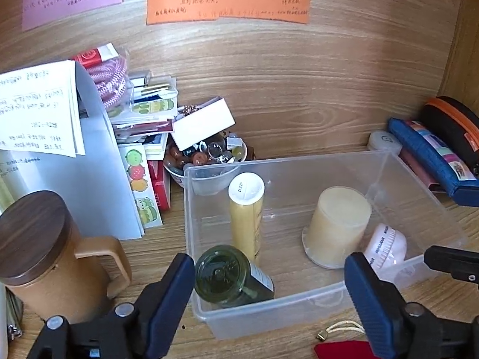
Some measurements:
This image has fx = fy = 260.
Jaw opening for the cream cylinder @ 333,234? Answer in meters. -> 0.052
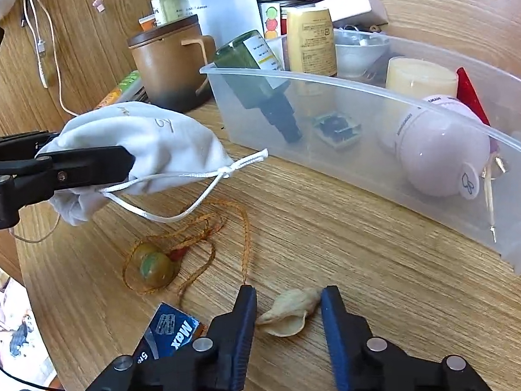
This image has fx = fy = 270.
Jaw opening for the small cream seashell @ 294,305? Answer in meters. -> 0.017
